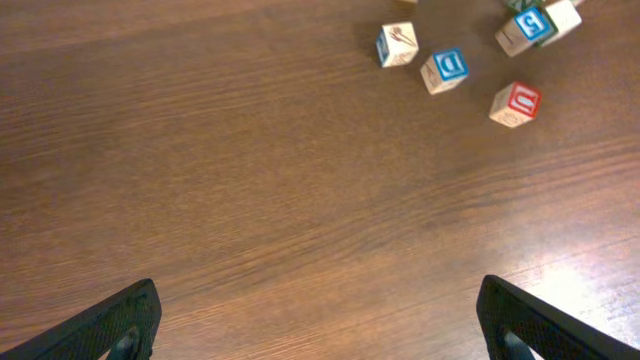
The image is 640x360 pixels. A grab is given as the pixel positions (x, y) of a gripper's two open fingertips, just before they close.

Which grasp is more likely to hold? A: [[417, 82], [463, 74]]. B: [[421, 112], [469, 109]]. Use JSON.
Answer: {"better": "A", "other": "misses"}

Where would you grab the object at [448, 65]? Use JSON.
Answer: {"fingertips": [[432, 47], [453, 104]]}

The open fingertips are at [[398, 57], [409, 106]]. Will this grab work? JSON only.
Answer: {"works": false, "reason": "finger_hits_object"}

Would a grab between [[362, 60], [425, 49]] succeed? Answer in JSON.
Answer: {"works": true}

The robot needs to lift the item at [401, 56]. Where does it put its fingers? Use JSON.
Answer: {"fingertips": [[384, 22], [409, 79]]}

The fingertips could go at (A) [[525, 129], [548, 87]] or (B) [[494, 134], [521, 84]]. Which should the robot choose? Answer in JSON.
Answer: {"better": "B", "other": "finger_hits_object"}

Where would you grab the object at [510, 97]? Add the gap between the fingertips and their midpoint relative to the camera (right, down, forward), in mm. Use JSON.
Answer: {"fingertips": [[508, 141], [513, 79]], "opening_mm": 71, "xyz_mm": [200, -75, 340]}

